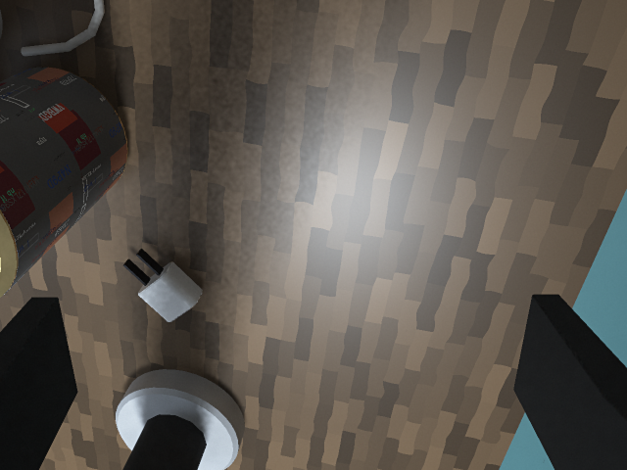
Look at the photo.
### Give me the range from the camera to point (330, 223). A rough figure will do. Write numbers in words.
Thirty-two centimetres

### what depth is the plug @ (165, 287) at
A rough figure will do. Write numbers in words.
Thirty-four centimetres

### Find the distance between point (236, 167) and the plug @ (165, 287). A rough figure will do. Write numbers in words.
Eight centimetres

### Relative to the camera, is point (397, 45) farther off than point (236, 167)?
Nope

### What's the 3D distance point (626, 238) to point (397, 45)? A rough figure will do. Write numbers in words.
Fifteen centimetres

